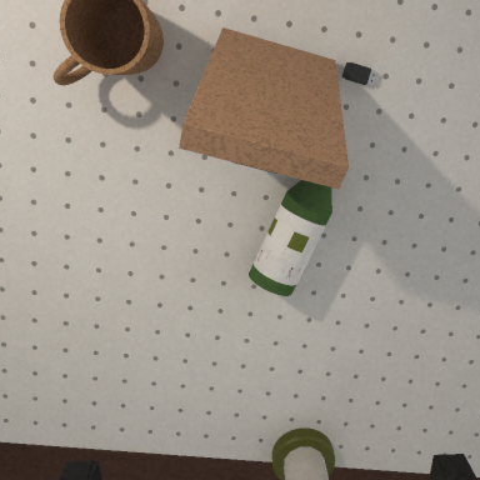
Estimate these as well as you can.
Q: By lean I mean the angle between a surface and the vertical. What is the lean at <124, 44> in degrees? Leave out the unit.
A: 90
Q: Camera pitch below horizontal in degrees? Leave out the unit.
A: 73
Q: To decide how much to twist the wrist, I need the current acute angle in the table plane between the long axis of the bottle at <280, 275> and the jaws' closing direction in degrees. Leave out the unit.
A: 65
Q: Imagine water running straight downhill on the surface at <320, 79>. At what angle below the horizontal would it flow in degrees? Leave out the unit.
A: 66
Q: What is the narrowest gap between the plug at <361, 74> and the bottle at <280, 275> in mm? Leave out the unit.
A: 94
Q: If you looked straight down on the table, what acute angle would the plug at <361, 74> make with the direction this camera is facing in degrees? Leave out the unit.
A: 76
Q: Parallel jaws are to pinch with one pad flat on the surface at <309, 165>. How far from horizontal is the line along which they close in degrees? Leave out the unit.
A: 66
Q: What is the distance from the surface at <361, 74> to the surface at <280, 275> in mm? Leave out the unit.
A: 245
